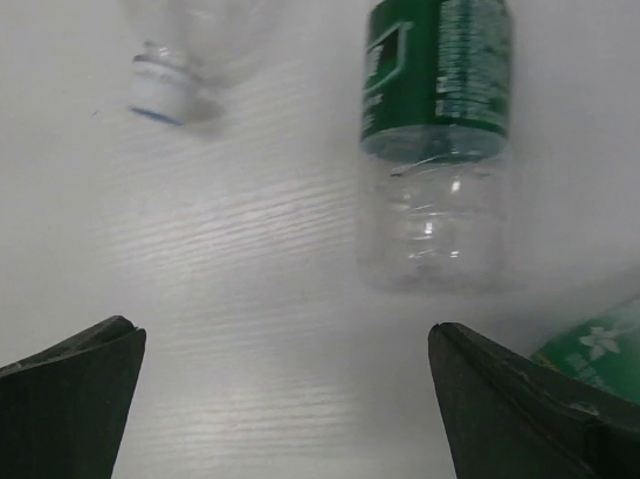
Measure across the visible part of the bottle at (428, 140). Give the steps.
Actual span ≈ 5.7 cm
Endpoints: (362, 139), (508, 143)
Apparent span = √((508 − 362)² + (143 − 139)²) = 146 px
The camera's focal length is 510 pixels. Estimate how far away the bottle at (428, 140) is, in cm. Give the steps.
Depth = focal length × actual span / apparent span = 510 × 5.7 / 146 = 19.9 cm
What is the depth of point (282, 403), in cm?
26.0
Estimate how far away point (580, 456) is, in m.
0.07
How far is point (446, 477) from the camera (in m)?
0.25
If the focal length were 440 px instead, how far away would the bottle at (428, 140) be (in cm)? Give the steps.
Depth = focal length × actual span / apparent span = 440 × 5.7 / 146 = 17.2 cm
